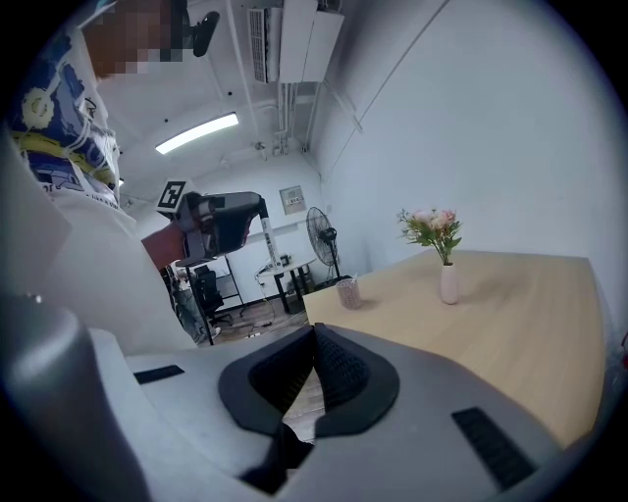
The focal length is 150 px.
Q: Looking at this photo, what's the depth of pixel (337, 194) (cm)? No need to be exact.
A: It's about 242 centimeters away.
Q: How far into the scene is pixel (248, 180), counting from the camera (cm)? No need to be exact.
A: Pixel (248, 180) sits about 280 centimeters away.
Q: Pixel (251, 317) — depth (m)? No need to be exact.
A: It's 2.30 meters away.
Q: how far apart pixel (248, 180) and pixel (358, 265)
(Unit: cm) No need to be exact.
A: Straight line: 273 centimeters.
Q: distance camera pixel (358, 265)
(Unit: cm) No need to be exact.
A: Approximately 238 centimeters.
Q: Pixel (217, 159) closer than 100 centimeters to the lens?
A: No
